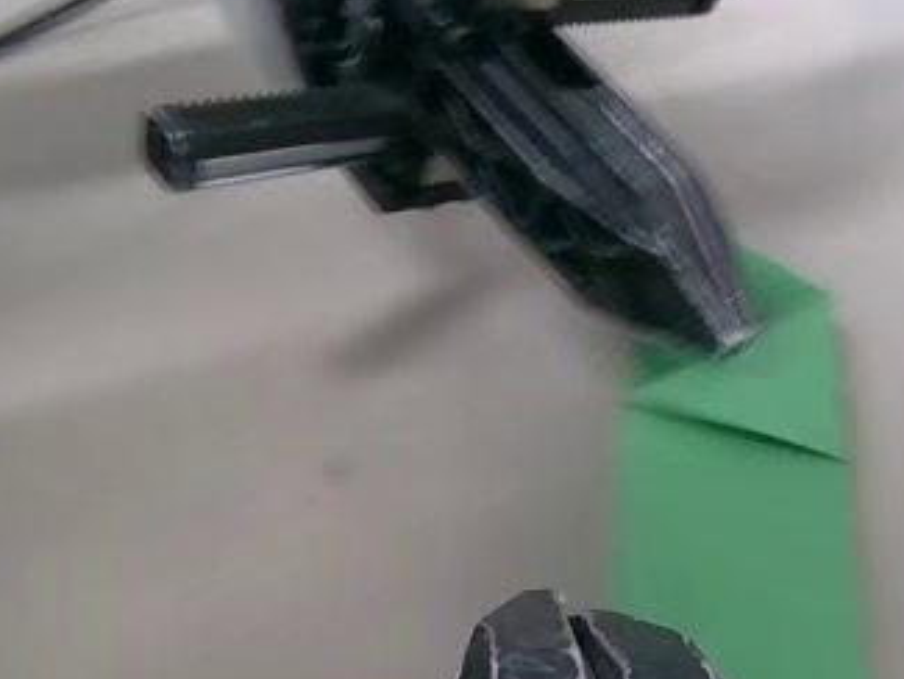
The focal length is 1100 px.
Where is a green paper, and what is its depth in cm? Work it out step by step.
Location: (732, 541)
Endpoints: (616, 568), (855, 548)
Apparent span = √((855 - 616)² + (568 - 548)²) = 240 px
Real span ≈ 3.7 cm
Distance = focal length · real span / apparent span = 1100 · 3.7 / 240 = 17.0 cm
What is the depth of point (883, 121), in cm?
23.5
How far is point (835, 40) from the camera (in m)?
0.257
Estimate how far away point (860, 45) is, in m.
0.255
